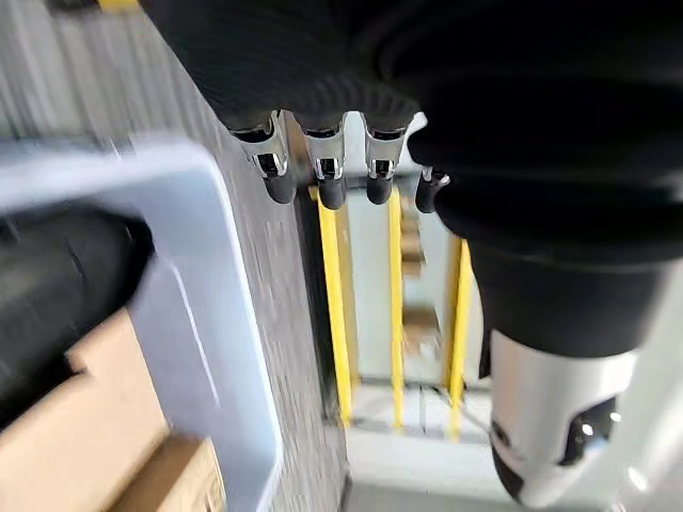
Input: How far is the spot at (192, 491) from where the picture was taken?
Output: 0.399 m
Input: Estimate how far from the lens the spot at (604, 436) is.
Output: 0.078 m
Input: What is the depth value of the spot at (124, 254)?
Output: 0.321 m
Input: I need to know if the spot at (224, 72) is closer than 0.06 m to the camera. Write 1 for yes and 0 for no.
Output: 0
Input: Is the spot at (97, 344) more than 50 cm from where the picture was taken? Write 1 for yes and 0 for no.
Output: 0
